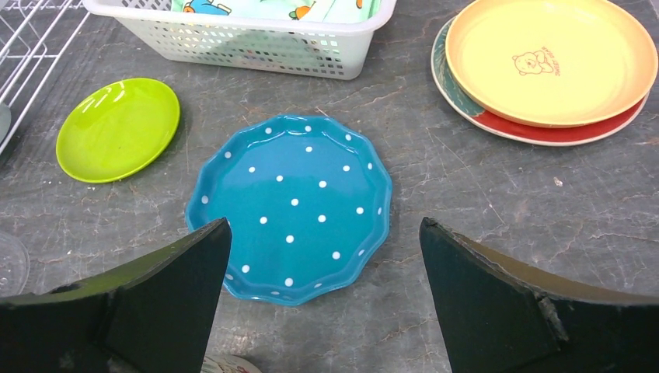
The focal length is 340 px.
> A vertical line starts at the photo's centre and slides sideways. To cross the lime-green plate located at (117, 131) before reaching a side edge, which way should it slide, left or right?
a) right
b) left
b
> Which half of the frame is the worse place to drop a tool that must not touch the lime-green plate located at (117, 131), right or left?
a) left
b) right
a
